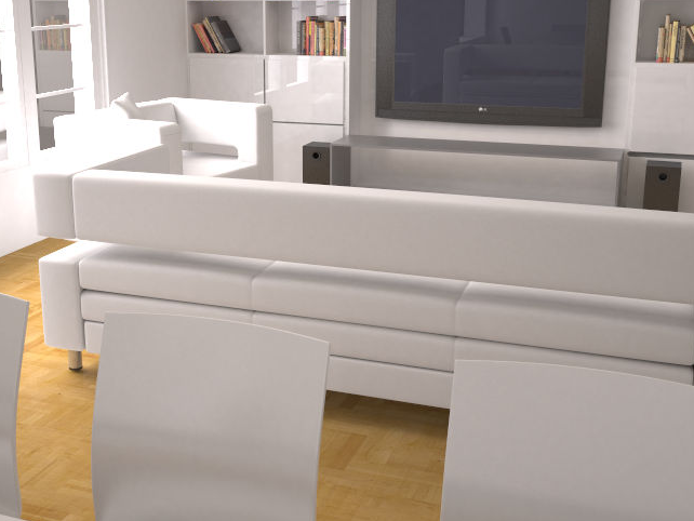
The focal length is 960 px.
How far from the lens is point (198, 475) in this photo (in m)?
1.85

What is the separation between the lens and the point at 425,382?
337 centimetres

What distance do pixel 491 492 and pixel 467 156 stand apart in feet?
19.0

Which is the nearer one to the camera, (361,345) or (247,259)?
(361,345)

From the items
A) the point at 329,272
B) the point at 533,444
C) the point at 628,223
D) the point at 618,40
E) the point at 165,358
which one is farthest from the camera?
the point at 618,40

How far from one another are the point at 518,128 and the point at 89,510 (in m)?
4.99

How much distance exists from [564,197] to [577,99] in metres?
0.72

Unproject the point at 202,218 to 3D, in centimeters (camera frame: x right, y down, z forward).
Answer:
(-53, -15, 346)

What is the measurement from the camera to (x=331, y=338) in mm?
3435

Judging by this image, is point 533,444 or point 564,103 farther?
point 564,103

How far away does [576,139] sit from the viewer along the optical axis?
7.02 meters

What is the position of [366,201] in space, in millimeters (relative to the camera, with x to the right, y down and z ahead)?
(67, -200, 3249)

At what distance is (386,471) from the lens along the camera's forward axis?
10.5 ft

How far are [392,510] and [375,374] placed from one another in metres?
0.58

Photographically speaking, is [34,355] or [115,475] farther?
[34,355]

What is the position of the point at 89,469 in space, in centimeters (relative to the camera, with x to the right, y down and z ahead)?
(-85, 69, 316)

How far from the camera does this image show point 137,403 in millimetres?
1871

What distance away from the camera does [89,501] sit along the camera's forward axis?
2.97 meters

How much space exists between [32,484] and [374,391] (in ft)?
3.93

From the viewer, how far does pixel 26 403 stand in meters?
3.63

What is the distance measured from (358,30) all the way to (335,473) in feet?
15.5

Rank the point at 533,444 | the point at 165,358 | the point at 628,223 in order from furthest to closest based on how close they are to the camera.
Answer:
the point at 628,223 > the point at 165,358 > the point at 533,444

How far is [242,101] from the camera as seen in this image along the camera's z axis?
24.4ft
